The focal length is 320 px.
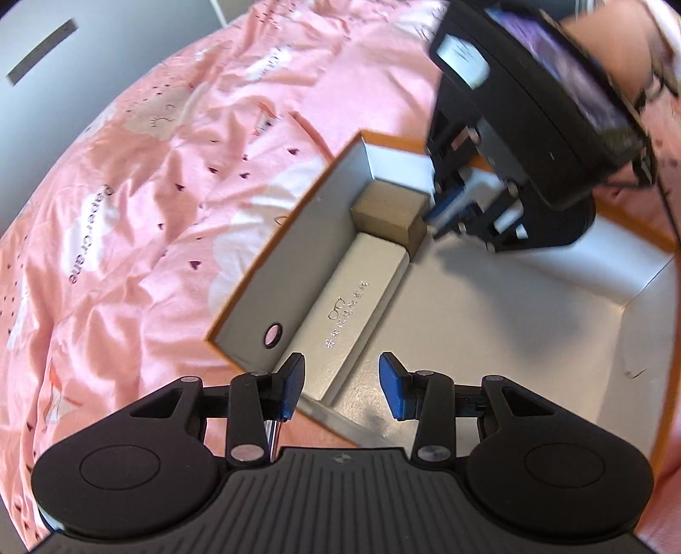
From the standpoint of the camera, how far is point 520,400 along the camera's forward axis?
0.078 metres

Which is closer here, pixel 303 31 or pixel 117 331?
pixel 117 331

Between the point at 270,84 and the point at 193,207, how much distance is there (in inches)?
13.22

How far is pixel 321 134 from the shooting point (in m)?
0.398

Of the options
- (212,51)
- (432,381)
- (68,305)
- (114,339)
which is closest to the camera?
(432,381)

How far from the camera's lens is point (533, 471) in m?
0.047

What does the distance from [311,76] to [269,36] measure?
0.435 metres

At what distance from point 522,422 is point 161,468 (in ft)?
0.268

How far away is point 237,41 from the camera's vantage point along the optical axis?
723 mm

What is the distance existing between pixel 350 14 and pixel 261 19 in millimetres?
326

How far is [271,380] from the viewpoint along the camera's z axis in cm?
10.8

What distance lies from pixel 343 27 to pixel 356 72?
0.395 m

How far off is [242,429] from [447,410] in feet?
0.176

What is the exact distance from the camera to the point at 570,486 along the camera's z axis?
0.133ft

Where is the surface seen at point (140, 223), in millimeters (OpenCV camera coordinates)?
(-307, -96, 411)

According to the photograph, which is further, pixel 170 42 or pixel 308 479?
pixel 170 42

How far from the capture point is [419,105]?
0.323m

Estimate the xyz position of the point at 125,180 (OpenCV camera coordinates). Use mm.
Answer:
(-360, -176, 421)

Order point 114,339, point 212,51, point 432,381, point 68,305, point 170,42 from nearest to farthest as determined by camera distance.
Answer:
point 432,381 → point 114,339 → point 68,305 → point 212,51 → point 170,42

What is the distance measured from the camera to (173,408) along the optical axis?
3.13 inches

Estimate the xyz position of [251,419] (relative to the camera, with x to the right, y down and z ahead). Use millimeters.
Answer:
(-23, 34, 75)

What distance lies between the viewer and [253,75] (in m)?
0.592

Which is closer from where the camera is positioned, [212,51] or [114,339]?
[114,339]
